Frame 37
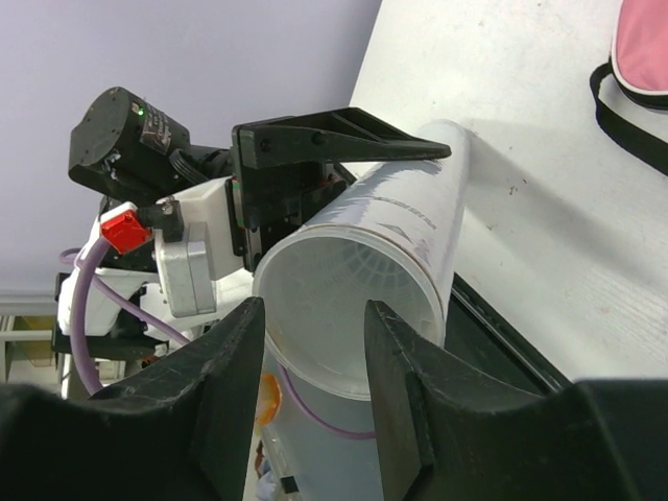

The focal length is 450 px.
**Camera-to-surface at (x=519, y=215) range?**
Looks like 43.4 cm.

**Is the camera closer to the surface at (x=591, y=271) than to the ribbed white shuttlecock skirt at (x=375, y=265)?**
no

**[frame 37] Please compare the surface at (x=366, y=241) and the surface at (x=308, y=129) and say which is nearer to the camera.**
The surface at (x=366, y=241) is closer to the camera.

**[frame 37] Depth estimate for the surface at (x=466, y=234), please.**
The depth is 49.4 cm.

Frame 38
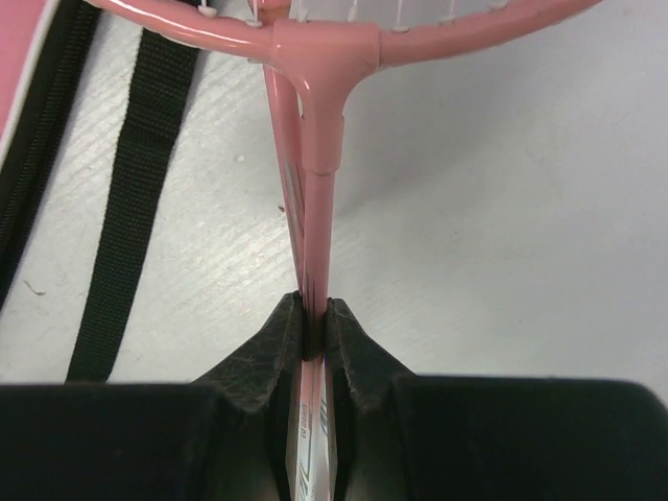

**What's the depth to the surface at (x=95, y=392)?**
It's roughly 3.3 cm from the lens.

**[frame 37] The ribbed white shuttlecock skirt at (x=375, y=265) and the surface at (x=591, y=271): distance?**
It comes to 24.9 cm.

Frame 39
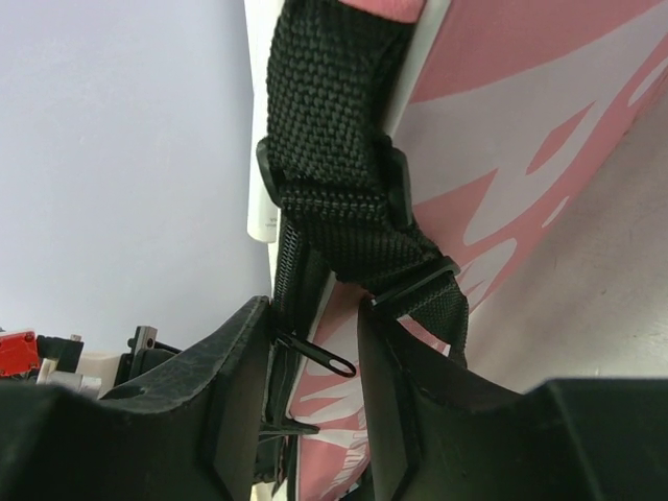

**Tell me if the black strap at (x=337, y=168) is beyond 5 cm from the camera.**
yes

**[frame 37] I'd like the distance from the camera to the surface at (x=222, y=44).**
64.7 cm or so.

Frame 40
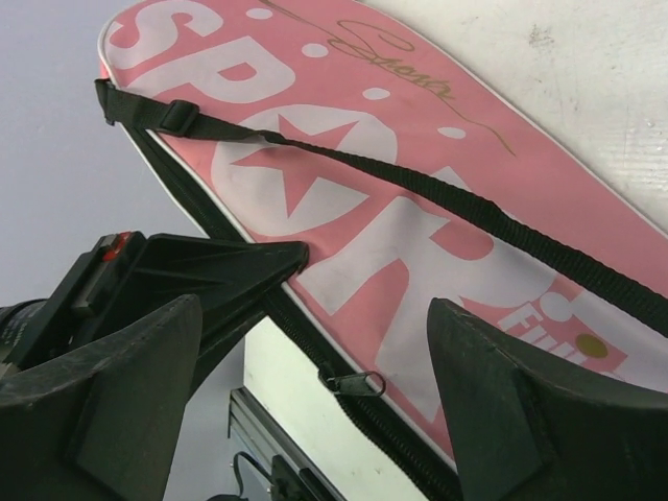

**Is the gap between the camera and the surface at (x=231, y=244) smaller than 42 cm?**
yes

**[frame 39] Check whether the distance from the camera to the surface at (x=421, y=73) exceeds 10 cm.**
no

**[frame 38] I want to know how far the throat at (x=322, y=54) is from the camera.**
It's roughly 9.7 cm from the lens.

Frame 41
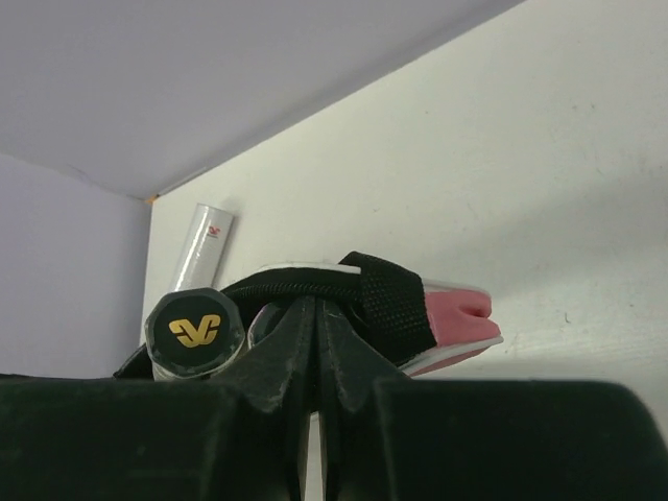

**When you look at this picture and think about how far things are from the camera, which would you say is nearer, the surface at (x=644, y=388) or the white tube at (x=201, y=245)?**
I'd say the surface at (x=644, y=388).

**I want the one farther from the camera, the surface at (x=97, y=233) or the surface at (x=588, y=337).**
My answer is the surface at (x=97, y=233).

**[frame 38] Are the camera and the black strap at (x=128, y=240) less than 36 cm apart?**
yes

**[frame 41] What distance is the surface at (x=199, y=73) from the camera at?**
Estimated at 65.6 cm.

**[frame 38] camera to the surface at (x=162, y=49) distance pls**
The depth is 14.5 cm.

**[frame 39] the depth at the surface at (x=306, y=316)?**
I'd say 13.2 cm.

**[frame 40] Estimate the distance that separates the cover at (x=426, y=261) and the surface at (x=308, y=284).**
roughly 5.8 cm

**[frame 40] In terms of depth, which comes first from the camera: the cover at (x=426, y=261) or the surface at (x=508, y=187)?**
The closer one is the cover at (x=426, y=261).

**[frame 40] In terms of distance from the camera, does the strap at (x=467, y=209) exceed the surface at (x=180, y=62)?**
no

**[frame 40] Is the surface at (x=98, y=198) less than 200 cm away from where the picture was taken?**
yes

